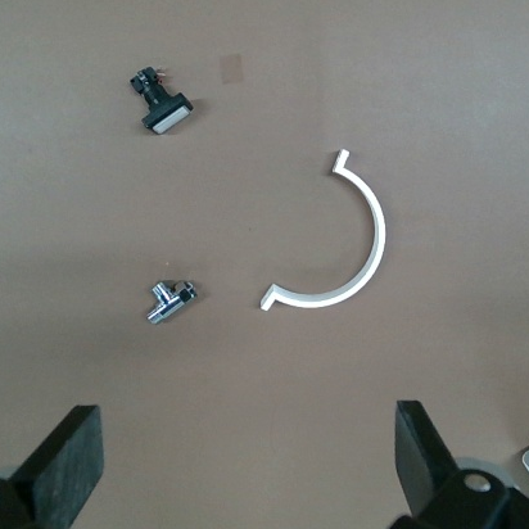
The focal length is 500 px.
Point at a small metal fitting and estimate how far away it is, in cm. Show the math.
Position in the image: (173, 294)
Edges: (158, 284), (176, 310)
Span in pixels = sqrt((176 - 158)^2 + (310 - 284)^2) = 32 px
True span: about 3.4 cm
Distance = focal length * true span / span in pixels = 500 * 3.4 / 32 = 53.1 cm
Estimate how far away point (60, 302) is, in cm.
55.7
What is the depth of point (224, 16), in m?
0.524
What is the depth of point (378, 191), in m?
0.552
